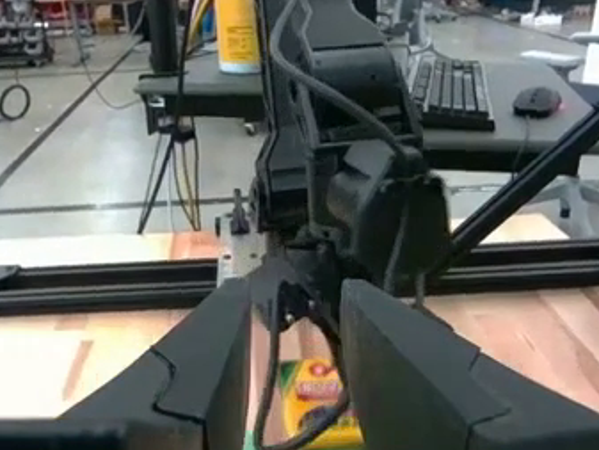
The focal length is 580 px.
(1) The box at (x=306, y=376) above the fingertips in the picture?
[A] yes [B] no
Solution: B
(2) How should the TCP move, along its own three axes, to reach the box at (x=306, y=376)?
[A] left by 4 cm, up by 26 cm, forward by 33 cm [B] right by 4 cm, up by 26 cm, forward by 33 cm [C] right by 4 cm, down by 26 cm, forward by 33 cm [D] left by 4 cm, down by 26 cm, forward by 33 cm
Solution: C
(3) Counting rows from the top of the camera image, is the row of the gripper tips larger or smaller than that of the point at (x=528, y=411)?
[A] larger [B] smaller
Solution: B
